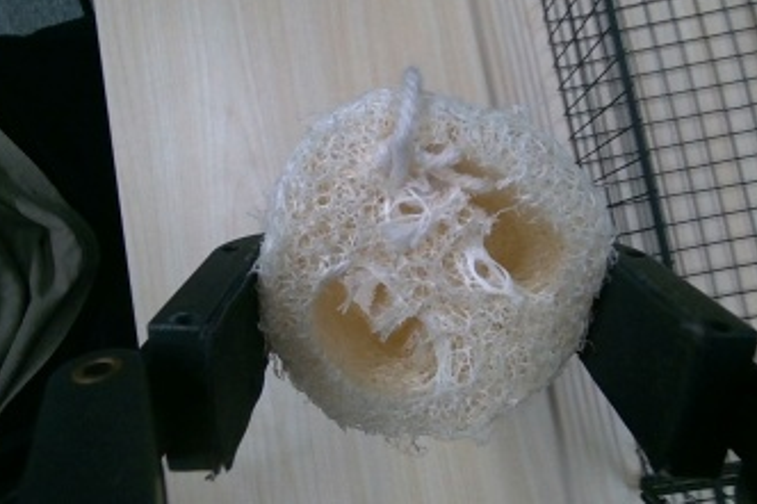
* **camera-to-pale loofah sponge at [438, 245] distance:** 2.8 inches.
* **required jaw opening for the pale loofah sponge at [438, 245]:** 2.0 inches.
